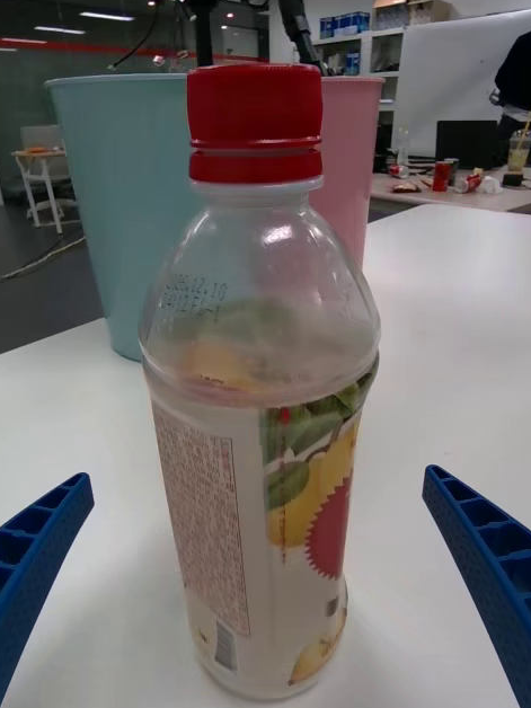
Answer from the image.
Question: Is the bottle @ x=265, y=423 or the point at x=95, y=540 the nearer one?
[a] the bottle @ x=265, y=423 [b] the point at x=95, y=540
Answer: a

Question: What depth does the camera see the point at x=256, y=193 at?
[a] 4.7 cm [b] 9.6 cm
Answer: b

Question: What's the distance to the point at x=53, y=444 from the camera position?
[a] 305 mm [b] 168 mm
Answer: a

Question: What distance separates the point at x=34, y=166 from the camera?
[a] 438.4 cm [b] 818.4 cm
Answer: a

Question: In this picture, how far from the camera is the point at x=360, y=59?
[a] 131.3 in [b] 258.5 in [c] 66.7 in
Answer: b

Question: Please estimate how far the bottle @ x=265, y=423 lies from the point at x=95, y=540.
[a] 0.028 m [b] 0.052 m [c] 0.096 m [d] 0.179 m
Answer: d

